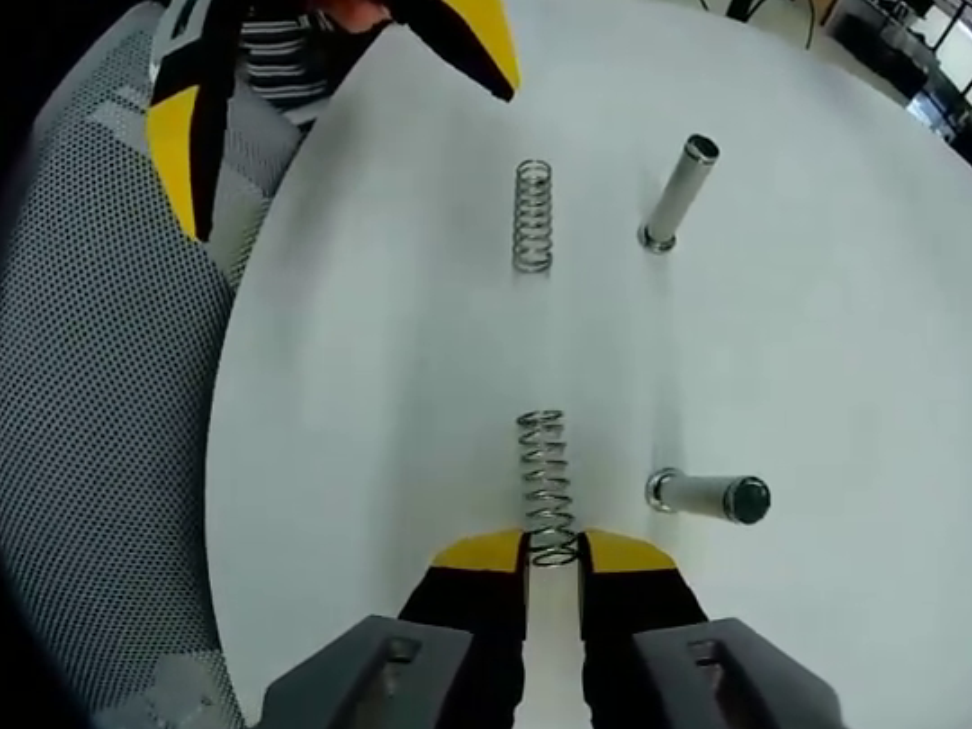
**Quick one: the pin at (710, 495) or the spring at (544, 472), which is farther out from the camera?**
spring

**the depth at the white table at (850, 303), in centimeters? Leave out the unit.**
15.2

